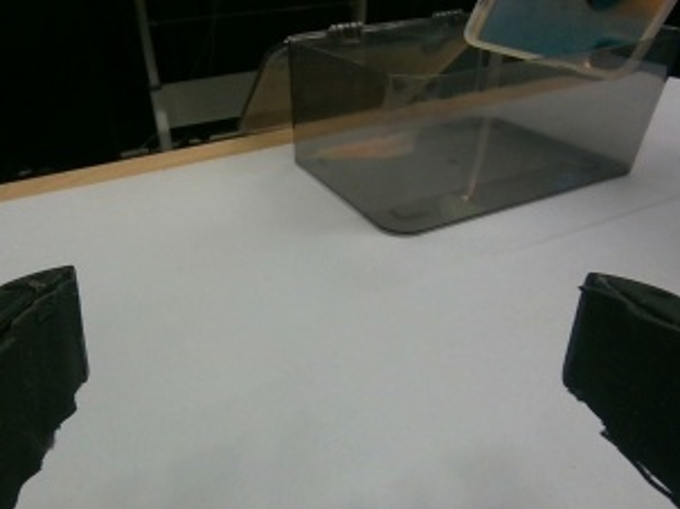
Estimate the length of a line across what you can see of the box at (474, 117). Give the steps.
Real span: about 25.3 cm
Edge pixels: (296, 139), (658, 95)
Span in pixels = sqrt((658 - 296)^2 + (139 - 95)^2) = 365 px
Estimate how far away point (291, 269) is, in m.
0.286
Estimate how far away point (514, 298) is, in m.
0.254
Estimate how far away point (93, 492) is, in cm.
17.5
